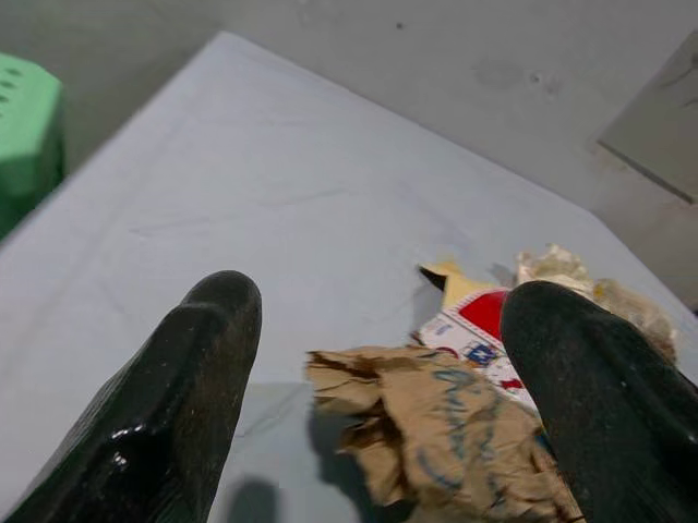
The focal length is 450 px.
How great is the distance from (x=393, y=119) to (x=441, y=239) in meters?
0.473

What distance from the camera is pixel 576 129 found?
2.766 feet

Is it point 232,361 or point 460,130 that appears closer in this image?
point 232,361

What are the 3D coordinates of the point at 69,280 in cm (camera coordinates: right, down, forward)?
(-11.7, 0.8, 18.3)

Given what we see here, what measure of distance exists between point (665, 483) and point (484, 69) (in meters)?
0.884

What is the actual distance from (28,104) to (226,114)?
1.056ft

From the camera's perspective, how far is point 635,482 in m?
0.062

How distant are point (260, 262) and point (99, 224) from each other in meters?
0.082

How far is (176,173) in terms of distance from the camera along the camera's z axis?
0.285 meters

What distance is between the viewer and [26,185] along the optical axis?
469 millimetres

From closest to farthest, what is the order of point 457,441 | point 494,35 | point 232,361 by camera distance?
point 232,361
point 457,441
point 494,35

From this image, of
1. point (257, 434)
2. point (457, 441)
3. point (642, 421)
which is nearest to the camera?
point (642, 421)

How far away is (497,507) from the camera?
13.6cm

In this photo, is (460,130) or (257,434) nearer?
(257,434)

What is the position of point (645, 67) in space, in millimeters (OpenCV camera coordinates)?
(553, -369, 828)

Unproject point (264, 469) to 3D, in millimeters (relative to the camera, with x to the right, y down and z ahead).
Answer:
(-31, 74, 157)

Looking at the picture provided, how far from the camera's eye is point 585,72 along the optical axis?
825mm

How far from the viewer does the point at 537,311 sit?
90 millimetres

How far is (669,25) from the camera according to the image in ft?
2.689

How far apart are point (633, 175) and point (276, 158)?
805 mm

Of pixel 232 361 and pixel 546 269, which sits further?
pixel 546 269

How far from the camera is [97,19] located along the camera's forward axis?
30.02 inches

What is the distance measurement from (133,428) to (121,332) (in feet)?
0.443
